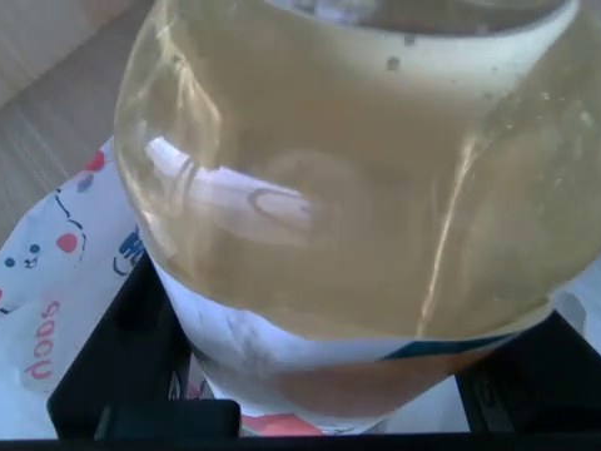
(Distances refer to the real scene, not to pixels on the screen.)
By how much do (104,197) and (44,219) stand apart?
0.129 feet

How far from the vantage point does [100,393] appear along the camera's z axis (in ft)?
0.208

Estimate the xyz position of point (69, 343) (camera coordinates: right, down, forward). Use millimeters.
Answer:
(-140, 72, 238)

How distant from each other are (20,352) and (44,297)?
37mm

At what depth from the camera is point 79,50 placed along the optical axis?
0.442 m

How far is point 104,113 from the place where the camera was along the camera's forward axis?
1.242 feet

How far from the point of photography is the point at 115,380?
0.066 metres

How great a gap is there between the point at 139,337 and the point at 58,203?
0.573ft

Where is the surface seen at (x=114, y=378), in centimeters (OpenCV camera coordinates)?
(-3.1, 2.6, 6.7)

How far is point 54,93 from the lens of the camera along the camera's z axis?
413 mm

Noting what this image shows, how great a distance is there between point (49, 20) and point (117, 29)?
0.069 metres

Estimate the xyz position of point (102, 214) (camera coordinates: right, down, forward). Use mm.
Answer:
(-118, -6, 235)

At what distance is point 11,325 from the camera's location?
0.187 m

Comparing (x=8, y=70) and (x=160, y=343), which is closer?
(x=160, y=343)

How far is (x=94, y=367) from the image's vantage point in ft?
0.223

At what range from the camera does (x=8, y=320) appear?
0.605ft

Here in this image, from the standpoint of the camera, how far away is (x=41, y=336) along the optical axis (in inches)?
8.72

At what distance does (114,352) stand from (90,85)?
1.365 ft

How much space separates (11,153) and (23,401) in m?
0.274

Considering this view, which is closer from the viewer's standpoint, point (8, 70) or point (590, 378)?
point (590, 378)
